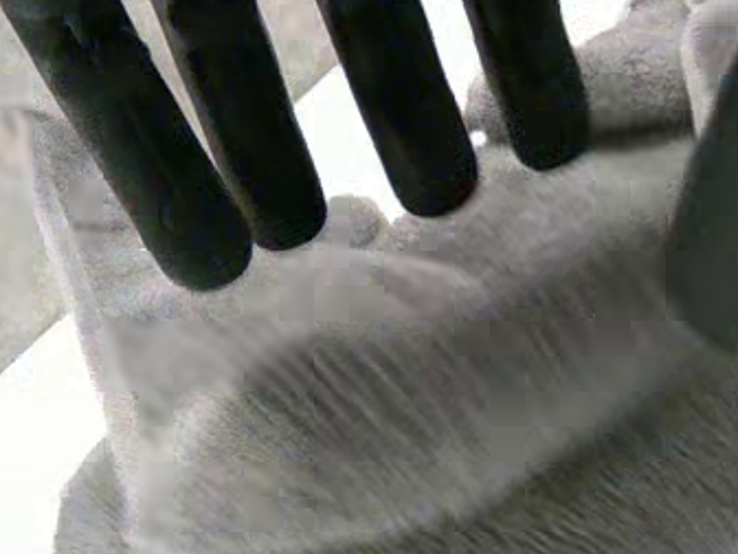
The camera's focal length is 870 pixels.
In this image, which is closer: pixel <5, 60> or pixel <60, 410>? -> pixel <60, 410>
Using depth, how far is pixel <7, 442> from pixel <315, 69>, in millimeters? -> around 416 millimeters
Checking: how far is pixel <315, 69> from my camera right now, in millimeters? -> around 814 millimeters
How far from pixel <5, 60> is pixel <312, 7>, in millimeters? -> around 264 millimeters
